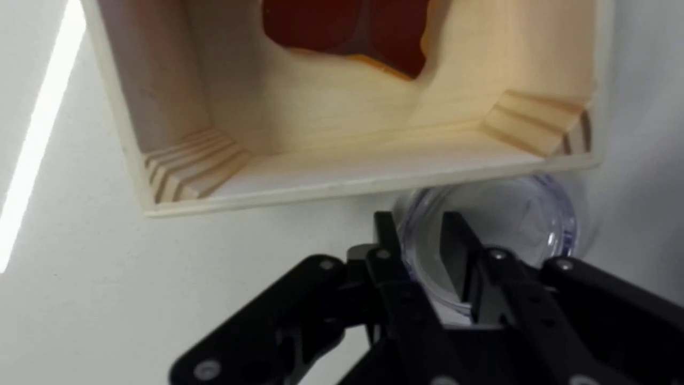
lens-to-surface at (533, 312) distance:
9.2 cm
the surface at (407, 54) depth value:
14.7 cm
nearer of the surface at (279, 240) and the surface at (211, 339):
the surface at (211, 339)
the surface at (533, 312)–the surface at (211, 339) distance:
7.5 cm
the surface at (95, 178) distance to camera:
17.6 cm
